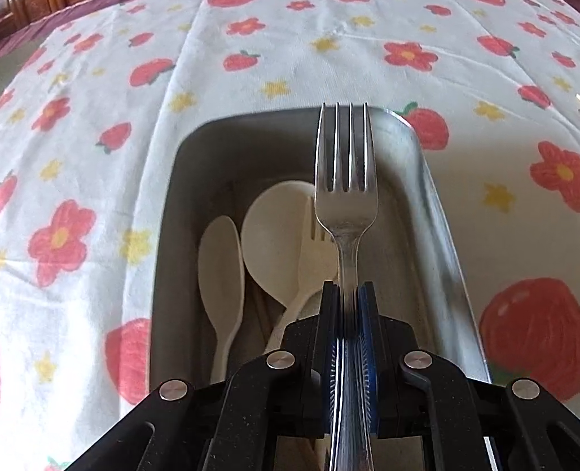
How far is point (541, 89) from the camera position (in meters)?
0.253

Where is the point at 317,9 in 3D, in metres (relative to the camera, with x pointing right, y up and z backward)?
(0.023, 0.268, -0.352)

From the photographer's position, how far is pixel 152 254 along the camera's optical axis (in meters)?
0.202

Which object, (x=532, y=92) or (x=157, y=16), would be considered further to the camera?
(x=157, y=16)

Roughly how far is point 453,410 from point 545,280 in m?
0.157

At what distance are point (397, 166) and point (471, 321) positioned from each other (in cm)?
10.4

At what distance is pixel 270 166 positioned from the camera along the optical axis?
0.206m

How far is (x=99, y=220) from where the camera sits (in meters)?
0.220

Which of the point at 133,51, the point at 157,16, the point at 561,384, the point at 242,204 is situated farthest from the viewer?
the point at 157,16

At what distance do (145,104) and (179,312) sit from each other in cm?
21.7

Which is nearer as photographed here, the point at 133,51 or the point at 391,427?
the point at 391,427

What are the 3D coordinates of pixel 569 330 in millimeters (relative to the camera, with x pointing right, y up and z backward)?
(157, -60, -147)

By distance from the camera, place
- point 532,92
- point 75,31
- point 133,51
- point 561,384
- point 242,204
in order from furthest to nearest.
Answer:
point 75,31
point 133,51
point 532,92
point 242,204
point 561,384

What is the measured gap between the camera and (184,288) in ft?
0.525

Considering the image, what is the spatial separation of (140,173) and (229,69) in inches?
5.23

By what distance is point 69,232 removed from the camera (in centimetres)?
21.8

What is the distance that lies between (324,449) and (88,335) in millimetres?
146

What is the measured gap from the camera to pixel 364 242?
0.628ft

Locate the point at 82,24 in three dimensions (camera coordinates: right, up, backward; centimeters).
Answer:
(-38.5, 34.7, -44.4)

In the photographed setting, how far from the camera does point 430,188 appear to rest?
14.3 centimetres

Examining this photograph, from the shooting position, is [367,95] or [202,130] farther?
[367,95]

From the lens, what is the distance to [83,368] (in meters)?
0.168

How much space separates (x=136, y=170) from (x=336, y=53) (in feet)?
0.681
